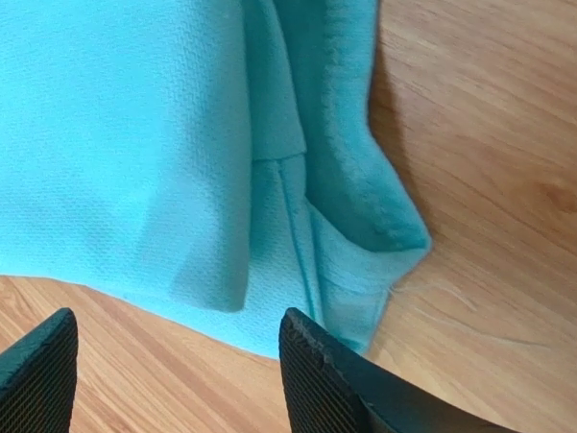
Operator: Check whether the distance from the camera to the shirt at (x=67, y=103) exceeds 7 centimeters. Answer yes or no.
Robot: yes
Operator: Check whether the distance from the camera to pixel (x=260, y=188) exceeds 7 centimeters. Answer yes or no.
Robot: yes
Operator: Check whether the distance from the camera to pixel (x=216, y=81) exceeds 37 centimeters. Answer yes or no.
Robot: no
